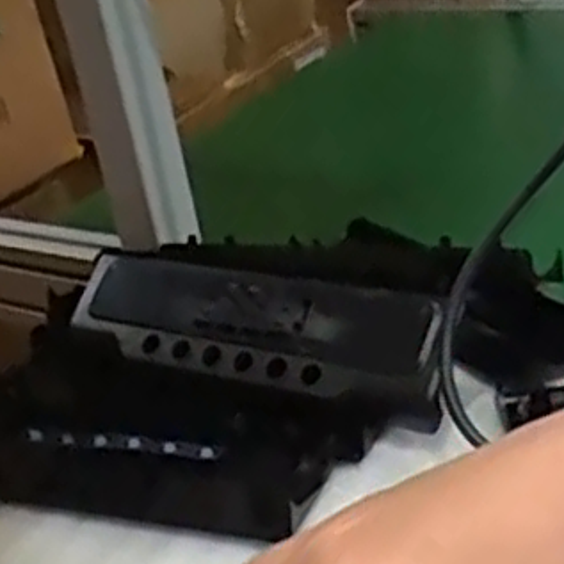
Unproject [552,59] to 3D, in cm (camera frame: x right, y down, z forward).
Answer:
(32.2, -26.4, 132.6)

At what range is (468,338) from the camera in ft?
1.957

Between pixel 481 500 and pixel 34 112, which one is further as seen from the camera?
pixel 34 112

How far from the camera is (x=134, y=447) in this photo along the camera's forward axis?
0.580 m

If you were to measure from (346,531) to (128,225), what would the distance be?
43.8 cm

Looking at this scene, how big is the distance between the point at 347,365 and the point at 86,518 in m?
0.152

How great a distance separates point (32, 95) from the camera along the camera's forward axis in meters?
1.290

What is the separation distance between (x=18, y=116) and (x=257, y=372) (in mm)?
796

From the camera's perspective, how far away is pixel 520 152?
150.5 cm

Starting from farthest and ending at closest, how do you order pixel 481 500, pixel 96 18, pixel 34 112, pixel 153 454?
1. pixel 34 112
2. pixel 96 18
3. pixel 153 454
4. pixel 481 500

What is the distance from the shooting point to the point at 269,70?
174.1 cm

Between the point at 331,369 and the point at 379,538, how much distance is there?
27.0 cm

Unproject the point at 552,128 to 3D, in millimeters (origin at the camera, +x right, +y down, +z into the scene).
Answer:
(351, -198, 1440)

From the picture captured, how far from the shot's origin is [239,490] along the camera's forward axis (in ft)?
1.756

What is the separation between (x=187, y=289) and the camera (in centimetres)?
63.2

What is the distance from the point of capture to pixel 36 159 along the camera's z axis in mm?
1320

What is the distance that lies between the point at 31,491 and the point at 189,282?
5.85 inches

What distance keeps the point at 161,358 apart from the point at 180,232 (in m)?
0.130

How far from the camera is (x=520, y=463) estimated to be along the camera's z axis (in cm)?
29.0

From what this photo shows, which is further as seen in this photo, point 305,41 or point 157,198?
point 305,41

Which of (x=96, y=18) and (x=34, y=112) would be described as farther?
(x=34, y=112)

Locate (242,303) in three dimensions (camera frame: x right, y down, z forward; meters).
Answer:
(-0.022, 0.012, 0.609)

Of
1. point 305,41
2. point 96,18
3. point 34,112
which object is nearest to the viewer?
point 96,18
